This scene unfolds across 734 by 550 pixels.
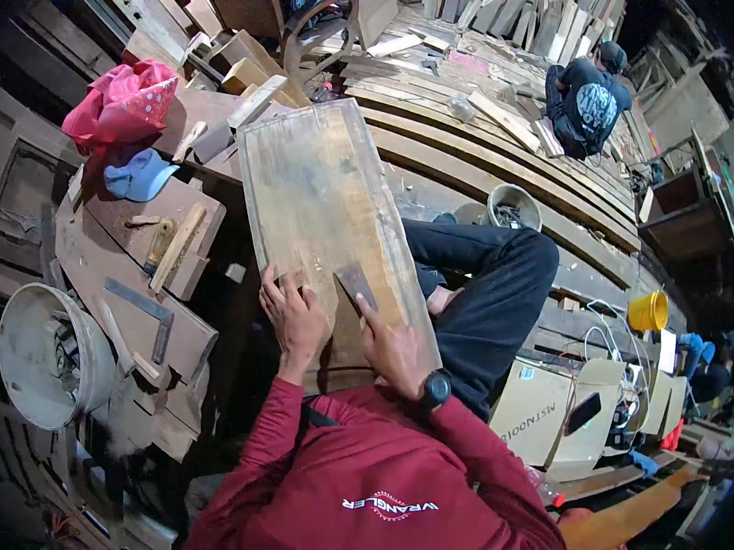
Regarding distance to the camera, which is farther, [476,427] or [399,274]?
[399,274]

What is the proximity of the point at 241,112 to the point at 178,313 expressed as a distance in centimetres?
47.4

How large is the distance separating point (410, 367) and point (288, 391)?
0.660 feet

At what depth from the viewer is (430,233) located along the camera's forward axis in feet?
2.130

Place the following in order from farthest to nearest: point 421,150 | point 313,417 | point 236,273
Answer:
point 421,150 > point 236,273 > point 313,417

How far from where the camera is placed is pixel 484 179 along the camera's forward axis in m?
1.362

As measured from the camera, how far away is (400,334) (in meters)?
0.410

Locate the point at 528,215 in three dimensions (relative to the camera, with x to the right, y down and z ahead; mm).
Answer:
(798, -289, 1202)

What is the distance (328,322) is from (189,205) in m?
0.391

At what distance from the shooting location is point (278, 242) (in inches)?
19.40

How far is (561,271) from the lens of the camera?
4.496 ft

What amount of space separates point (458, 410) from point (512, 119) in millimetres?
1647

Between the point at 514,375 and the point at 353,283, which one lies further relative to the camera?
the point at 514,375

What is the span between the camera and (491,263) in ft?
1.900

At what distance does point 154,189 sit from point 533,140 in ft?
6.002

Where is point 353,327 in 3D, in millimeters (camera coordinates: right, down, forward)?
(-24, 92, 488)

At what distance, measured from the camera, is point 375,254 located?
50.2 cm

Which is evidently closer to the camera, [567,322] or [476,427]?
[476,427]

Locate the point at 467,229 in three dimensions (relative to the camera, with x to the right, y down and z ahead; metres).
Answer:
(0.233, -0.104, 0.617)

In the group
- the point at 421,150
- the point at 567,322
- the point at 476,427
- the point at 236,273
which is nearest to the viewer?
the point at 476,427

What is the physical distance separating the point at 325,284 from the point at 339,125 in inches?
12.84

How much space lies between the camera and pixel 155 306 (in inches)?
17.87

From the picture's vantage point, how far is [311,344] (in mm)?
441
